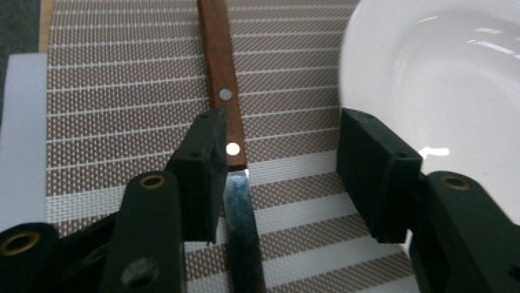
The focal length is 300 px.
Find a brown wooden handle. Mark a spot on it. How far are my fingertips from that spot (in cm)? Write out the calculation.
Where the fingertips would meet: at (280, 145), depth ≈ 11.2 cm
Brown wooden handle: at (223, 80), depth ≈ 15.6 cm
Ahead = object depth - fingertip depth = 15.6 - 11.2 = 4.4 cm
Right of the fingertips ≈ -2.5 cm
Down from the fingertips ≈ -3.1 cm
Distance = √(ahead² + right² + down²) = √(4.4² + (-2.5)² + (-3.1)²) = 5.9 cm
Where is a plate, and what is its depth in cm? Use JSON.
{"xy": [443, 66], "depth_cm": 18.8}
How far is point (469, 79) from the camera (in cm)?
19.1
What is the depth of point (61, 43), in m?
0.16
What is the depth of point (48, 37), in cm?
15.9
